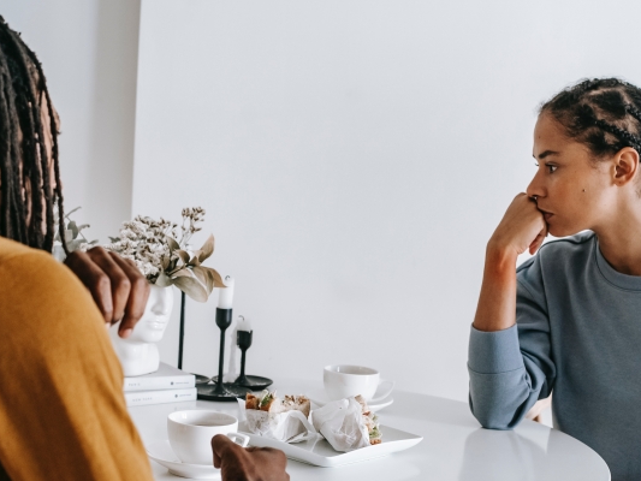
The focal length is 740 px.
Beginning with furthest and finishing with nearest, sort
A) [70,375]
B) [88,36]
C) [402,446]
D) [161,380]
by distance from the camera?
[88,36]
[161,380]
[402,446]
[70,375]

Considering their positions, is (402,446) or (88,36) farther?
(88,36)

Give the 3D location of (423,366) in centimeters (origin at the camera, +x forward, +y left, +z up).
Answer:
(272, -38, -46)

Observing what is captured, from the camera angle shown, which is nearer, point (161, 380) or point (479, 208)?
point (161, 380)

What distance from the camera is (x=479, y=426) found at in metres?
1.40

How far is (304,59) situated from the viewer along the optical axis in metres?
2.55

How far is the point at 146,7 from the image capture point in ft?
7.79

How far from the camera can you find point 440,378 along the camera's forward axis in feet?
8.98

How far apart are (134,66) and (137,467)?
6.68 feet

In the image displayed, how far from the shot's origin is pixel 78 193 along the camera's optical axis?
2.38 meters

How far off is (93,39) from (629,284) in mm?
1783

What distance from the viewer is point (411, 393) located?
1.64 meters

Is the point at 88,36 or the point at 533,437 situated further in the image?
the point at 88,36

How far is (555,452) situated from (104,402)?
0.90 meters

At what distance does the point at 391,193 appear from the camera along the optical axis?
2.66 meters

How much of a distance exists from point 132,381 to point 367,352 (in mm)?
1414

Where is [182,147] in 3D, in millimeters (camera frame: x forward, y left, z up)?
(2439, 457, 308)

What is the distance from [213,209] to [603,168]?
1.37 meters

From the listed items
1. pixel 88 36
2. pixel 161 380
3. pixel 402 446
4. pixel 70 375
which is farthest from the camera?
pixel 88 36

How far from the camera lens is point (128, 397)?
4.48 feet

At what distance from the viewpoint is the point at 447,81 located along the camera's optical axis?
2.69 metres

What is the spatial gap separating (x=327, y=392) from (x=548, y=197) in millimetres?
603

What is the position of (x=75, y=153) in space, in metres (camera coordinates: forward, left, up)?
(2.37, 0.79, 0.28)
